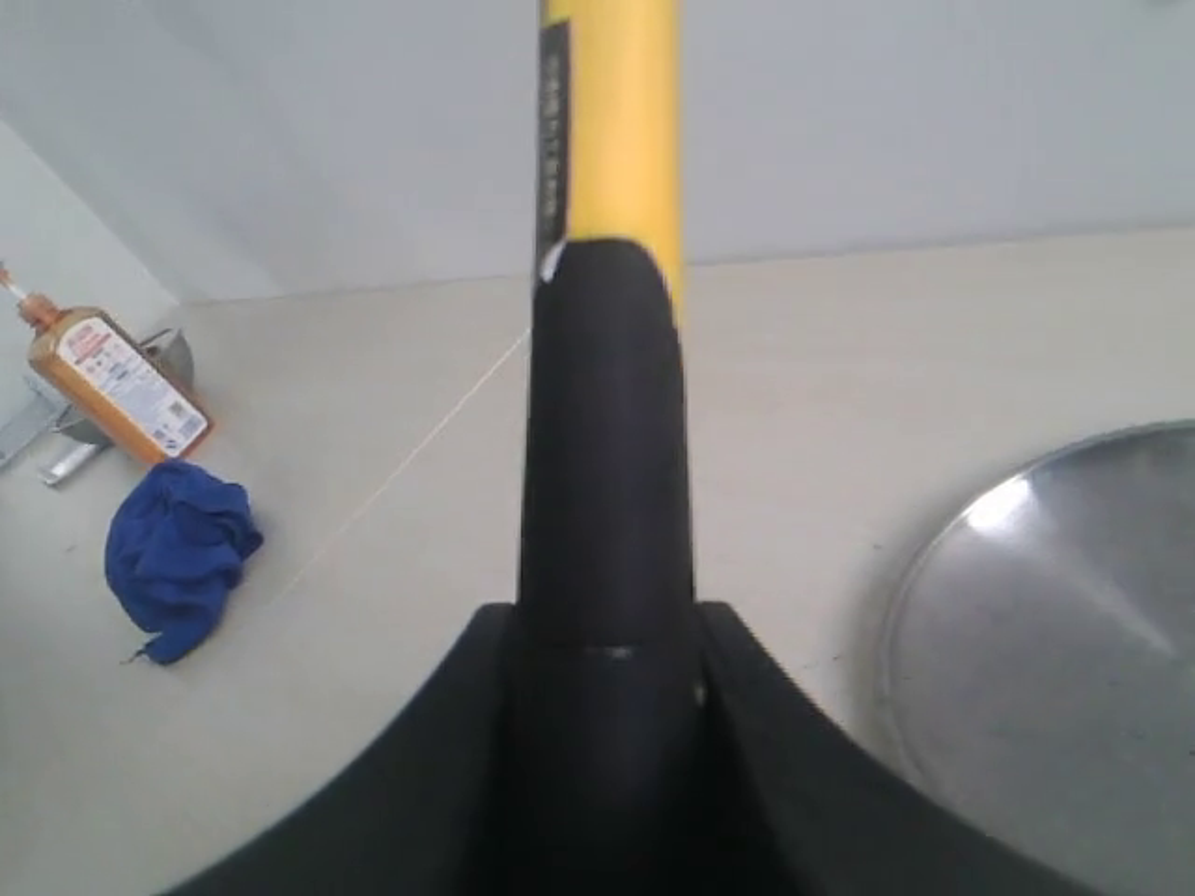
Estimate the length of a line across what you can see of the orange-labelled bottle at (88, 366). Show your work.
Actual size ≈ 9.7 cm
Opposite edges: (64, 393), (123, 329)
Apparent size = √((123 - 64)² + (393 - 329)²) = 87 px
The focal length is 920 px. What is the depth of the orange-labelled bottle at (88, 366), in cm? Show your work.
Distance = focal length · actual size / apparent size = 920 · 9.7 / 87 = 102.6 cm
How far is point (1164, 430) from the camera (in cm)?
38.7
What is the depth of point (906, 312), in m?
0.564
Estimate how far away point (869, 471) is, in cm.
47.9
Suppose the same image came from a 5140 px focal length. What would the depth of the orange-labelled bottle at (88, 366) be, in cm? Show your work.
Distance = focal length · actual size / apparent size = 5140 · 9.7 / 87 = 573.1 cm
